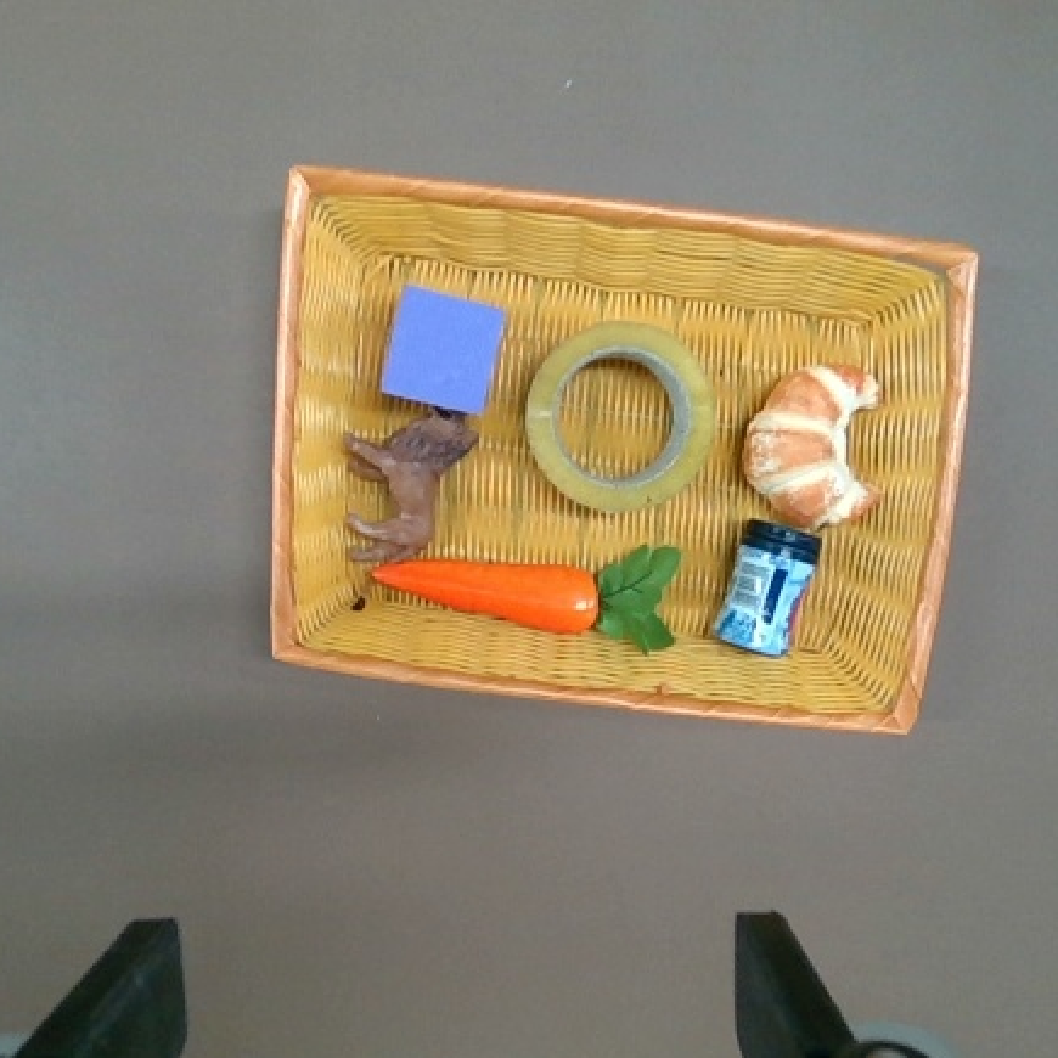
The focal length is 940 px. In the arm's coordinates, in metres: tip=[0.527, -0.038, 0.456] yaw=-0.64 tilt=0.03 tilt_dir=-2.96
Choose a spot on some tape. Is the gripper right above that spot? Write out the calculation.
Tape: at (645, 346)
Where the gripper would land: (514, 587)
Gap right in the image ≈ 0.079 m
Gap up in the image ≈ 0.145 m
Image right, in the arm's axes = (cos(yaw), sin(yaw)) = (cos(-0.64), sin(-0.64)) = (0.802, -0.597)
Image up, in the arm's axes = (-sin(yaw), cos(yaw)) = (0.597, 0.802)
Move = gap right × image right + gap up × image up = 0.079 × (0.802, -0.597) + 0.145 × (0.597, 0.802) = (0.150, 0.069) m
New position = tip + move = (0.527, -0.038) + (0.150, 0.069) = (0.677, 0.031) m
Length of the move = √(0.150² + 0.069²) = 0.165 m
Lined up (within 0.02 m)? 0.165 ≥ 0.02, so no
